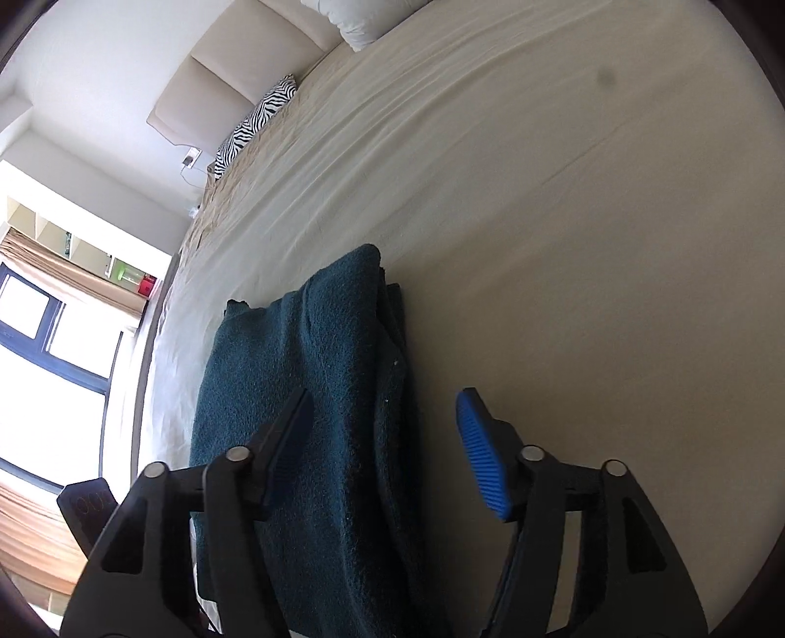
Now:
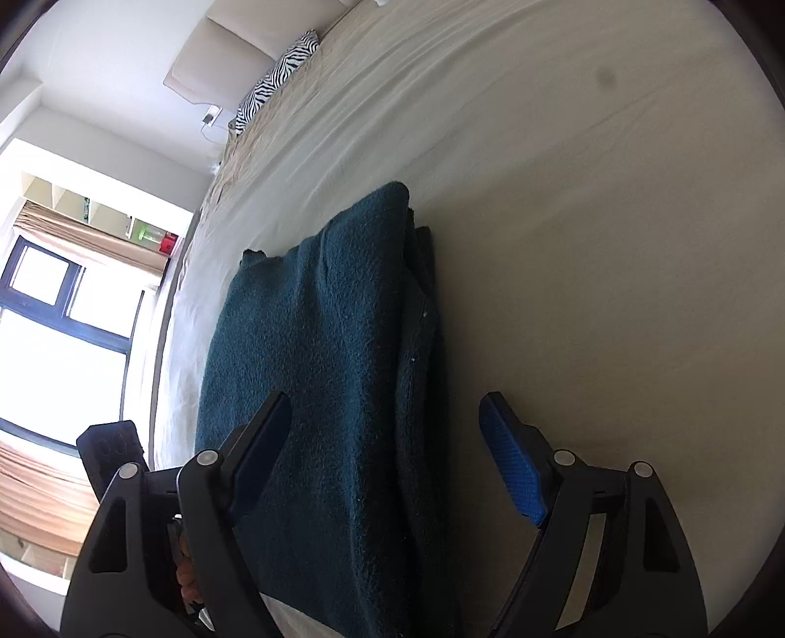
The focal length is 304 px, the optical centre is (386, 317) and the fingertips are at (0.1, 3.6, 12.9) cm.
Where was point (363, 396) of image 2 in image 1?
[346, 433]
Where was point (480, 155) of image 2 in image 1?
[445, 214]
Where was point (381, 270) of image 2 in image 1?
[358, 326]
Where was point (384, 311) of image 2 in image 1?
[361, 362]
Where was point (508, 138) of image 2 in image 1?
[471, 196]
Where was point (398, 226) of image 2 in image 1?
[371, 286]
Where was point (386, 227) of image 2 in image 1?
[361, 288]
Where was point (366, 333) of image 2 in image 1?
[347, 380]
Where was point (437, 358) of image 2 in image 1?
[408, 402]
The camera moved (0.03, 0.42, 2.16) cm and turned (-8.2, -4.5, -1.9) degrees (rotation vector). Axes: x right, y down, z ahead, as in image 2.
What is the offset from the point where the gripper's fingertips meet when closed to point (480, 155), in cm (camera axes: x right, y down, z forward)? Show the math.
In image 1: (445, 214)
Lens distortion: too large to triangulate
Estimated depth ≈ 18.0 cm
Right of the camera ≈ 6.4 cm
Down from the camera ≈ -11.1 cm
From the fingertips = (right, down, depth) - fingertips = (6.4, -11.1, 18.0) - (0.1, 3.6, 12.9) = (6.3, -14.7, 5.1) cm
Between the fingers? no
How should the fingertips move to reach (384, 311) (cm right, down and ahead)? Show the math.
In image 1: (361, 362)
Lens distortion: small
Corrected for the turn = (361, 362) rotated by (8.2, 4.5, 1.9) degrees = (384, 318)
Shift in y = 318 - 311 = 7 px, too small to triangulate
Estimated depth ≈ 14.4 cm
Right of the camera = (x - centre x) * depth / focal length = (384 - 386) * 14.4 / 304 = -0.1 cm
Down from the camera = (y - centre y) * depth / focal length = (311 - 317) * 14.4 / 304 = -0.3 cm
From the fingertips = (right, down, depth) - fingertips = (-0.1, -0.3, 14.4) - (0.1, 3.6, 12.9) = (-0.2, -3.9, 1.5) cm
Between the fingers? no
